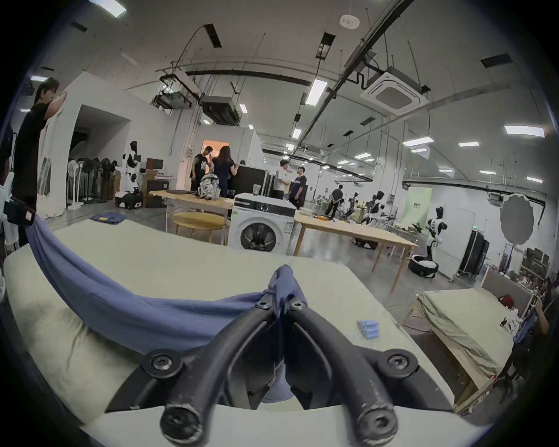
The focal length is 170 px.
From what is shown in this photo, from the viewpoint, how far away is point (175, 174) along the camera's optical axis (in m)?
5.213

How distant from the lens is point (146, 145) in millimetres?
3907

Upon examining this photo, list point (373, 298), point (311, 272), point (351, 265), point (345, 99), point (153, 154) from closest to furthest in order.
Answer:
point (373, 298) → point (311, 272) → point (351, 265) → point (153, 154) → point (345, 99)

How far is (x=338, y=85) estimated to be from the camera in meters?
2.729

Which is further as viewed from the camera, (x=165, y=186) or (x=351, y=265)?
(x=165, y=186)

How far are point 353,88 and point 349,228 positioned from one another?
5.572 meters

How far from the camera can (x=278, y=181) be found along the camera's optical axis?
13.634ft

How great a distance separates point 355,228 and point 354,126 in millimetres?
8119

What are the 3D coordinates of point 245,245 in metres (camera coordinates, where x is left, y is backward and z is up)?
(0.336, -1.628, -0.222)

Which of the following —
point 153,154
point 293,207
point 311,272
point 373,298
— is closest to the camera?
point 373,298

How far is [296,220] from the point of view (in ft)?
5.115

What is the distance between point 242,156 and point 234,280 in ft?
20.244

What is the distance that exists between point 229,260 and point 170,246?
14.83 inches

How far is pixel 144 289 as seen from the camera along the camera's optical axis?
0.457m

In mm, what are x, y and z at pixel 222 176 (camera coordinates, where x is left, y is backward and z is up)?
(1089, -2995, 915)

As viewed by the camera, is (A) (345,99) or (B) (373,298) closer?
(B) (373,298)

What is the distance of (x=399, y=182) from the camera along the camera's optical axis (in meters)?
5.560

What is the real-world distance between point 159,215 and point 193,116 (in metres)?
4.468

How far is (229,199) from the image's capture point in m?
1.973

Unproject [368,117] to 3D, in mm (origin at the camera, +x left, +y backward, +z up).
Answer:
(-4062, -5840, 4872)

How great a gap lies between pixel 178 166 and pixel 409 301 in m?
7.337

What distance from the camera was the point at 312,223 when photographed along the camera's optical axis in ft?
5.253

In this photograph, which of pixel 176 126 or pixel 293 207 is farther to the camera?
pixel 176 126
